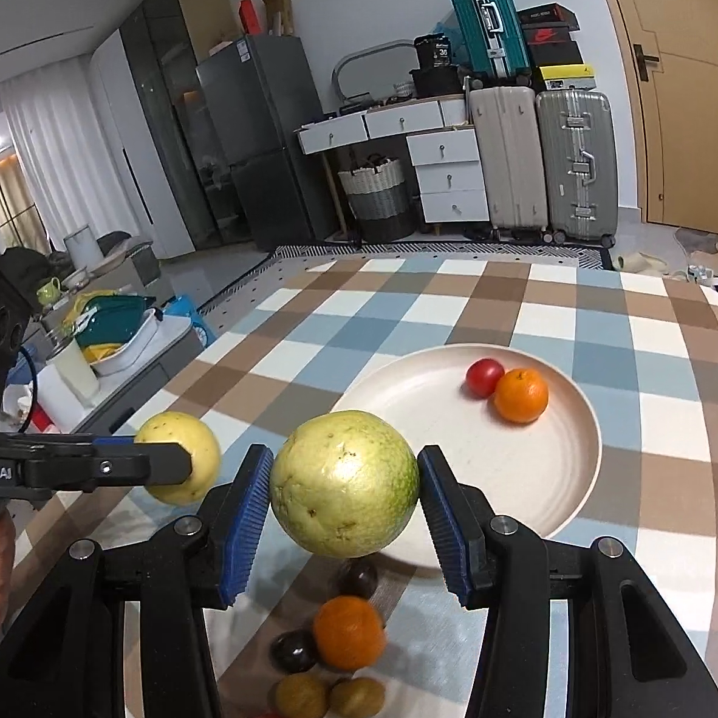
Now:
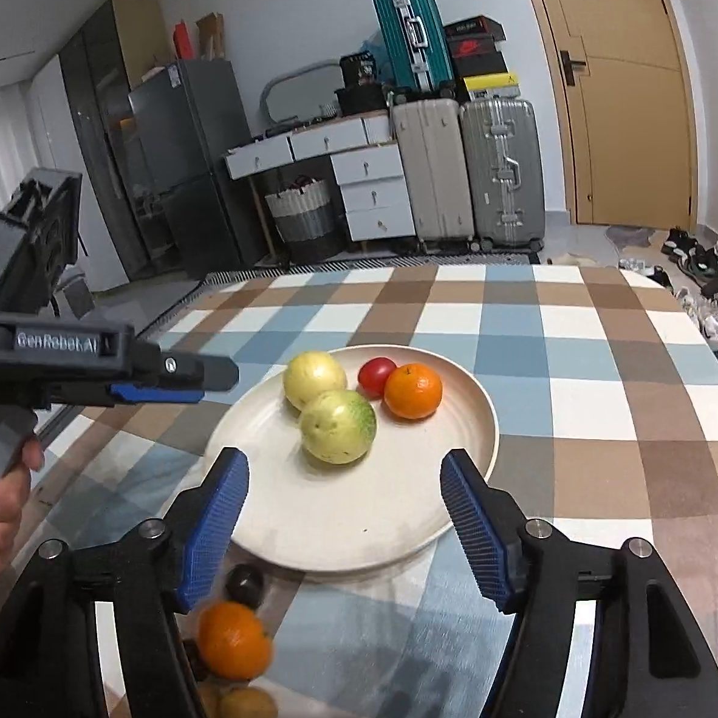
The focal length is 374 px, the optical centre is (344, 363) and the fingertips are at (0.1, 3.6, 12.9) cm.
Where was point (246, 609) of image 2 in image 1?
[360, 601]
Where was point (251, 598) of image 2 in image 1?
[365, 591]
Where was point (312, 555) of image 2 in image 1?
[420, 550]
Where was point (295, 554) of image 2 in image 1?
[403, 549]
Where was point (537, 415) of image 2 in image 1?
[628, 428]
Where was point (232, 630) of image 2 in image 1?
[348, 621]
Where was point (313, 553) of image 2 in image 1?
[421, 548]
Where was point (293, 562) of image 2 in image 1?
[402, 556]
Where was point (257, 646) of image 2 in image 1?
[369, 637]
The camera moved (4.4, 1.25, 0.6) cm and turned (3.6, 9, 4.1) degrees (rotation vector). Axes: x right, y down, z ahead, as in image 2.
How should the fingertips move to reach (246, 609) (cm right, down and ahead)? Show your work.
Match in image 1: (360, 601)
Lens distortion: too large to triangulate
Estimated depth ≈ 14.9 cm
Right of the camera ≈ -4.8 cm
Down from the camera ≈ 12.0 cm
Offset = (right, down, depth) - fingertips = (-4.8, 12.0, 14.9) - (0.1, 3.6, 12.9) = (-4.9, 8.4, 2.0) cm
Between the fingers? no
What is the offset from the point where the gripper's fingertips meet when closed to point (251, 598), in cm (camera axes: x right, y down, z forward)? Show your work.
Match in image 1: (365, 591)
Lens distortion: too large to triangulate
Estimated depth ≈ 16.8 cm
Right of the camera ≈ -5.0 cm
Down from the camera ≈ 12.7 cm
Offset = (right, down, depth) - fingertips = (-5.0, 12.7, 16.8) - (0.1, 3.6, 12.9) = (-5.1, 9.1, 3.9) cm
Between the fingers? no
